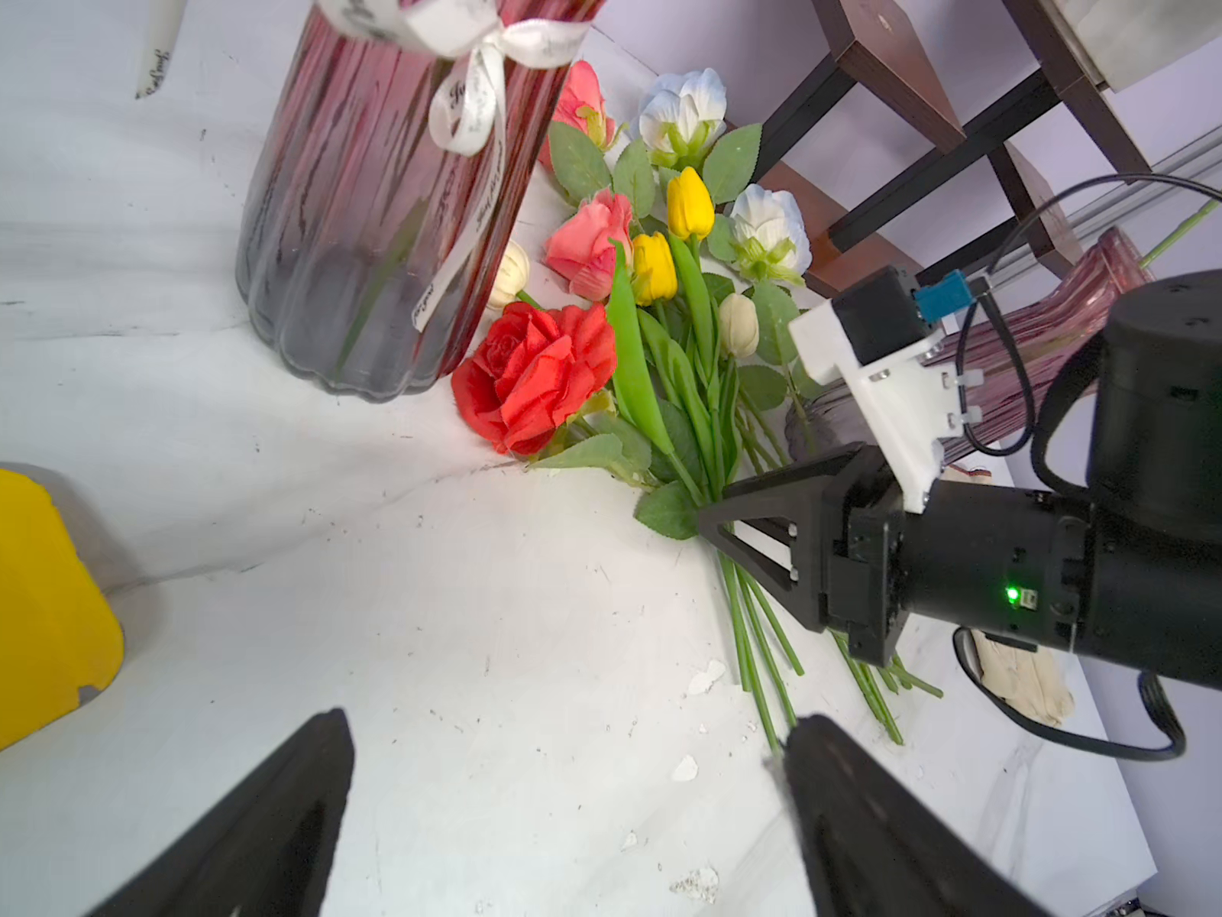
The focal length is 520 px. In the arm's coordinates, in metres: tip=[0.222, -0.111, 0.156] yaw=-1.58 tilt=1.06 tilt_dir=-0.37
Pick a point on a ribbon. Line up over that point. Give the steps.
Ribbon: pixel (454, 30)
Spot straight below the gripper: (384, 742)
Gap right in the image ≈ -0.050 m (as if seen from straight overhead; perspective puts the point's pixel right of the landing spot)
Gap up in the image ≈ 0.107 m
Image right, in the arm's axes = (cos(yaw), sin(yaw)) = (cos(-1.58), sin(-1.58)) = (-0.009, -1.000)
Image up, in the arm's axes = (-sin(yaw), cos(yaw)) = (1.000, -0.009)
Move = gap right × image right + gap up × image up = -0.050 × (-0.009, -1.000) + 0.107 × (1.000, -0.009) = (0.107, 0.049) m
New position = tip + move = (0.222, -0.111) + (0.107, 0.049) = (0.329, -0.062) m
Length of the move = √(0.107² + 0.049²) = 0.118 m
Lined up before the move (within 0.02 m)? 0.118 ≥ 0.02, so no
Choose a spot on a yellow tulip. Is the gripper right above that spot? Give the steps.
Yellow tulip: pixel (688, 199)
Spot straight below the gripper: (384, 742)
Gap right in the image ≈ 0.151 m
Gap up in the image ≈ 0.333 m
Image right, in the arm's axes = (cos(yaw), sin(yaw)) = (cos(-1.58), sin(-1.58)) = (-0.009, -1.000)
Image up, in the arm's axes = (-sin(yaw), cos(yaw)) = (1.000, -0.009)
Move = gap right × image right + gap up × image up = 0.151 × (-0.009, -1.000) + 0.333 × (1.000, -0.009) = (0.332, -0.154) m
New position = tip + move = (0.222, -0.111) + (0.332, -0.154) = (0.554, -0.265) m
Length of the move = √(0.332² + (-0.154)²) = 0.366 m
Lined up (within 0.02 m)? 0.366 ≥ 0.02, so no
